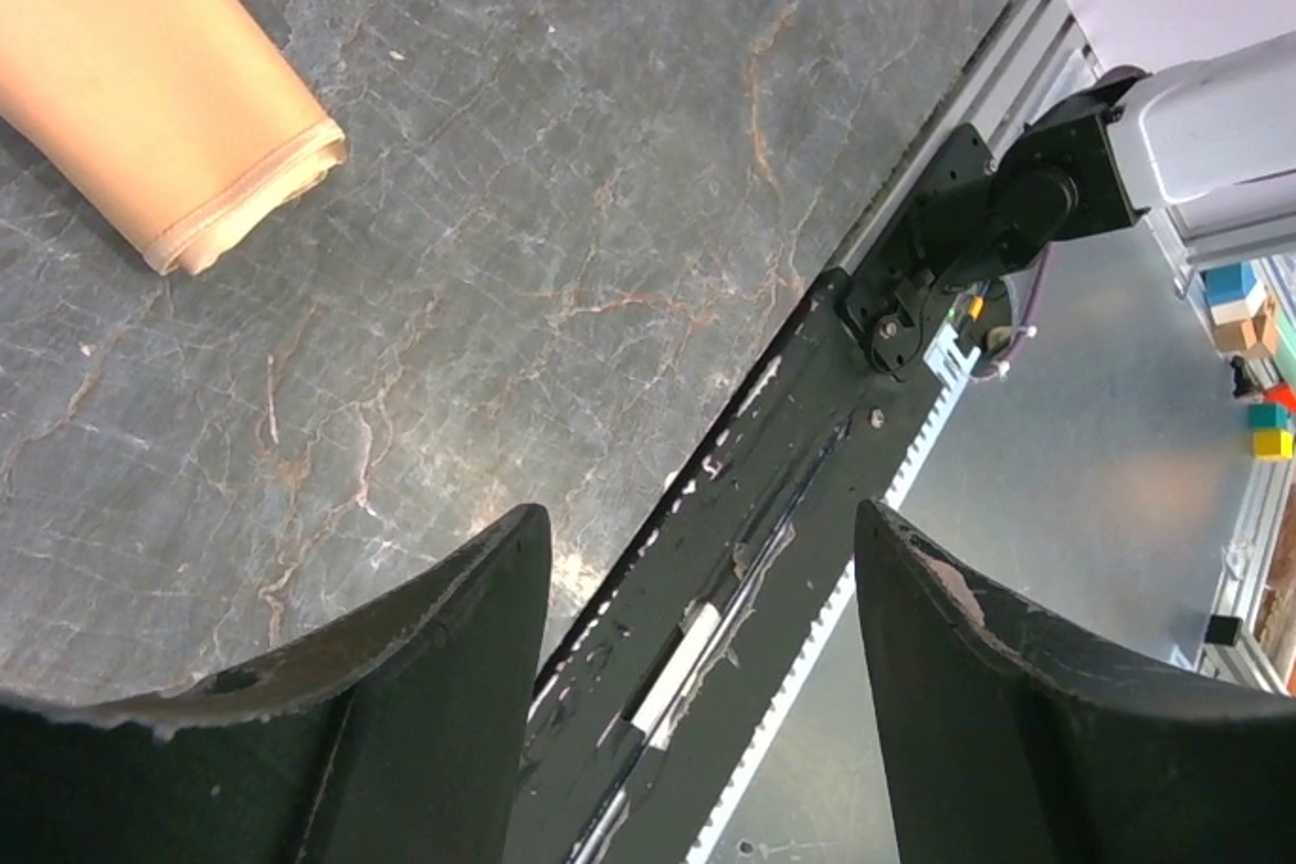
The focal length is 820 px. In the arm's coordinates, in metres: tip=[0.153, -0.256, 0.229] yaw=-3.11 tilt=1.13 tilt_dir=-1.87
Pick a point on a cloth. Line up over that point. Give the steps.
Cloth: at (116, 53)
Where the gripper would land: (393, 525)
Gap right in the image ≈ -0.105 m
Gap up in the image ≈ 0.152 m
Image right, in the arm's axes = (cos(yaw), sin(yaw)) = (cos(-3.11), sin(-3.11)) = (-1.000, -0.032)
Image up, in the arm's axes = (-sin(yaw), cos(yaw)) = (0.032, -1.000)
Move = gap right · image right + gap up · image up = -0.105 · (-1.000, -0.032) + 0.152 · (0.032, -1.000) = (0.110, -0.149) m
New position = tip + move = (0.153, -0.256) + (0.110, -0.149) = (0.263, -0.405) m
Distance to move = √(0.110² + (-0.149)²) = 0.185 m
Already lined up (within 0.02 m)? 0.185 ≥ 0.02, so no
